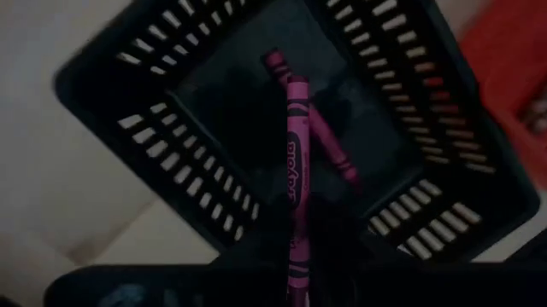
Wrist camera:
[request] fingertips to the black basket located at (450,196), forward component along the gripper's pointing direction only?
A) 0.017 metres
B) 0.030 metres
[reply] B
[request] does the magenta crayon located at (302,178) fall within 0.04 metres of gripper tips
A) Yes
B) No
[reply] A
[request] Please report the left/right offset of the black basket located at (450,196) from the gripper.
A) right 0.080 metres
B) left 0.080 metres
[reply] A
